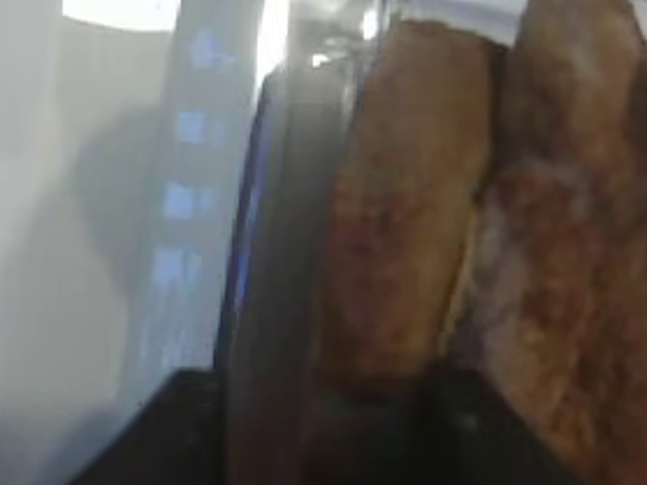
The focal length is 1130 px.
(1) What is the direct line distance between the surface at 124,47 and the surface at 335,249? Roughly is fine. Tell me briefly.
Solution: The surface at 335,249 lies at a distance from the surface at 124,47 of about 8cm.
(2) How far back from the lens is the surface at 573,351? Roughly is fine. Tell me briefly.
Solution: Along the camera's viewing axis, the surface at 573,351 is 13cm out.
(3) What depth does the camera see the surface at 124,47 at? Roughly is fine. Tell me briefly.
Solution: The z-distance from the camera to the surface at 124,47 is 18cm.
